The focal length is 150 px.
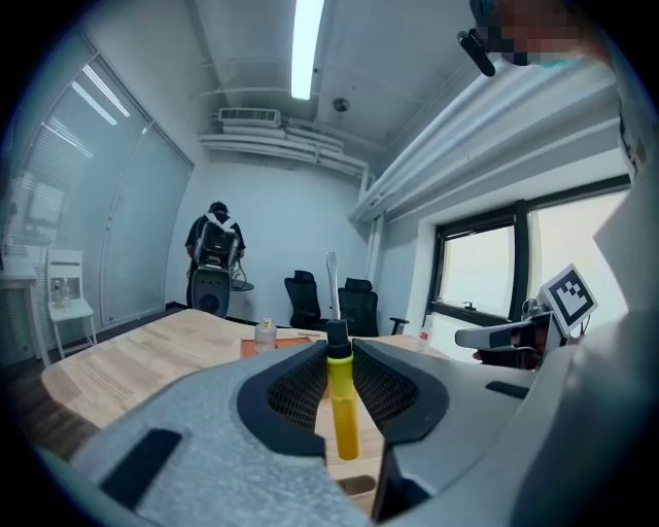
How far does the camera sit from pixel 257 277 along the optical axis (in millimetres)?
2112

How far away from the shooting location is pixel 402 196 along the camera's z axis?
4.778ft

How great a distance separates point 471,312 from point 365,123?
8.818ft

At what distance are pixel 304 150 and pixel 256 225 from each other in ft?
4.29

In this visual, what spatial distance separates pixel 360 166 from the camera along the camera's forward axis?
205.7 centimetres

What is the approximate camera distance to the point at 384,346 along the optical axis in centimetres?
9.1

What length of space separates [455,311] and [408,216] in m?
1.16

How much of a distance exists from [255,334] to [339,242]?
2082 millimetres

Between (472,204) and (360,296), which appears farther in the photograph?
(360,296)

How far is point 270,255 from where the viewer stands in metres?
2.16

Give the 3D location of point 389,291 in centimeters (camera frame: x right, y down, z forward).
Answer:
(67.0, 33.3, 180.0)

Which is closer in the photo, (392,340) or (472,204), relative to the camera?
(392,340)

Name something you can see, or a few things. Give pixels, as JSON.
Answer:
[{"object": "container", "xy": [287, 343]}, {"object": "screwdriver", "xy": [344, 412]}]

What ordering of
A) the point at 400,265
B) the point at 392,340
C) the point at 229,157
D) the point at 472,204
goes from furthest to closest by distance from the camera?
the point at 229,157 > the point at 400,265 > the point at 472,204 > the point at 392,340

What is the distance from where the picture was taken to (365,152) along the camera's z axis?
2.26m

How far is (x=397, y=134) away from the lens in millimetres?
1840

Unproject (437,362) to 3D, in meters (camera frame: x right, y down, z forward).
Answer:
(0.052, 0.050, 0.062)

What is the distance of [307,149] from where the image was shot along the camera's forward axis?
1.88 metres
